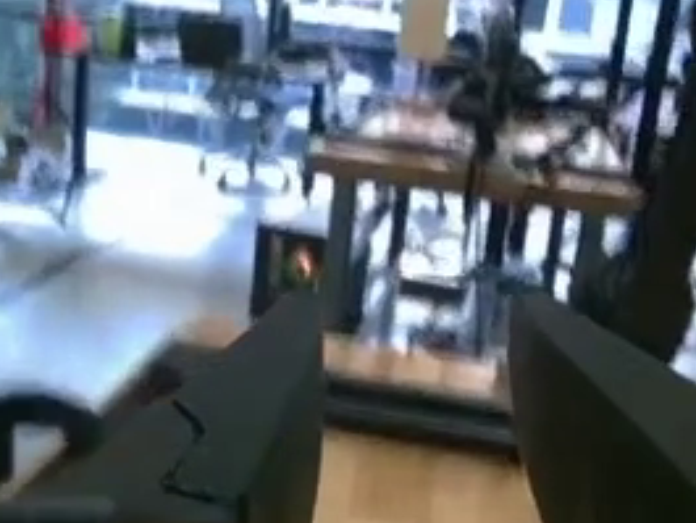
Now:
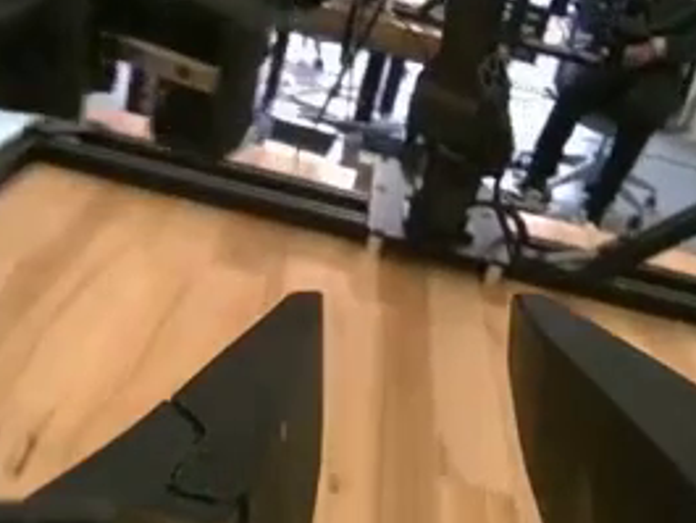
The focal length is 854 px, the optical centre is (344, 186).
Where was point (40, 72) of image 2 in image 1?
moved
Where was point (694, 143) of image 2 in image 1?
out of view
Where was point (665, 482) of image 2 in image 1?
on the gripper
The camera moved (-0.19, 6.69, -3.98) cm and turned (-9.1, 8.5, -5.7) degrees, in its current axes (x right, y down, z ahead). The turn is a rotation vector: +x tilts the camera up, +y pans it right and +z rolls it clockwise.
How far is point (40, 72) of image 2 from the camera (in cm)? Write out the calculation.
Match in image 1: it moved, so can't triangulate
Depth ≈ 29.7 cm
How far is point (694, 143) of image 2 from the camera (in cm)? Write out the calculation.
Match in image 1: out of view, so can't triangulate
Depth ≈ 412.8 cm
